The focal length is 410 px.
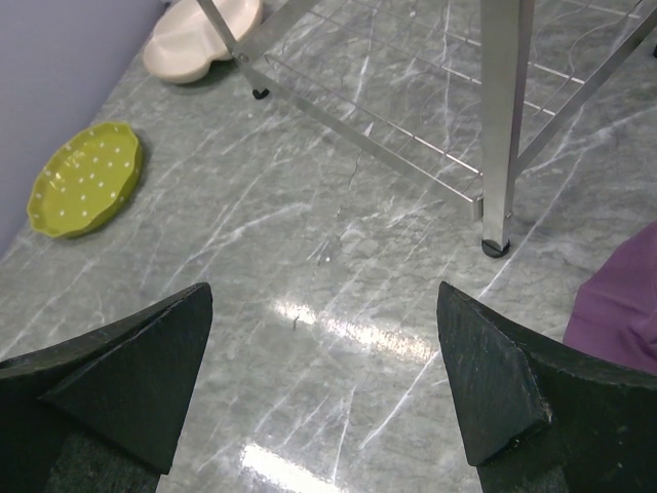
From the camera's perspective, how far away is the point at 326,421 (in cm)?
34.2

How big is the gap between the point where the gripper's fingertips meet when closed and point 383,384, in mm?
220

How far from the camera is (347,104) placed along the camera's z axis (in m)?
0.496

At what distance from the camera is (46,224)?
1.875 ft

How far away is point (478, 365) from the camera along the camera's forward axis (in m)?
0.102

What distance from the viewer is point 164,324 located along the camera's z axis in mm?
110

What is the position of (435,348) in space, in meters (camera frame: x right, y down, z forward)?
(0.083, 0.087, 0.339)

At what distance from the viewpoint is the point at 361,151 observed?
17.97 inches

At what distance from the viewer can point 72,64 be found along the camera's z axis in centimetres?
67.9

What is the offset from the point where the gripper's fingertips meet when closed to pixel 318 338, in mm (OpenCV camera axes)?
(-11, 69, 228)

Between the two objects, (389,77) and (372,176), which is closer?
(372,176)

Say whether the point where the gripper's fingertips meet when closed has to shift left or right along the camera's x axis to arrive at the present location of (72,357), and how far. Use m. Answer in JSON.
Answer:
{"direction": "left", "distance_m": 0.047}

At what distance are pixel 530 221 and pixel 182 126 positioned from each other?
1.582ft

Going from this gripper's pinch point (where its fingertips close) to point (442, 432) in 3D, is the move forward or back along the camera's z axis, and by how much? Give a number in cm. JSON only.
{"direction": "forward", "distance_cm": 16.1}

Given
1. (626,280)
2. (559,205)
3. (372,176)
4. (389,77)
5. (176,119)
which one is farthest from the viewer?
(176,119)

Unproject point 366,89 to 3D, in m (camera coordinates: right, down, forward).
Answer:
(0.037, -0.190, 0.495)

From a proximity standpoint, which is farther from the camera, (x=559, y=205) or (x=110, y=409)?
(x=559, y=205)

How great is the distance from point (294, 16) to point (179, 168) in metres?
0.249

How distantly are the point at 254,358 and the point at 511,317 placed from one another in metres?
0.236

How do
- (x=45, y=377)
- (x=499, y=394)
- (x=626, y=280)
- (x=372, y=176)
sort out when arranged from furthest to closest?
(x=372, y=176) > (x=626, y=280) > (x=499, y=394) > (x=45, y=377)

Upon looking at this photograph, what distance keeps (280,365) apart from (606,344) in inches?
10.46

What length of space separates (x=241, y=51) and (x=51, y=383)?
508 mm

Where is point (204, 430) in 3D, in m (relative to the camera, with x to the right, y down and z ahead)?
(-0.123, 0.174, 0.375)

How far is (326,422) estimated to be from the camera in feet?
1.122

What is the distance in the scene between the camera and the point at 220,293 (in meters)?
0.436

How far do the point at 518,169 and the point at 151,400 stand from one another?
0.308m
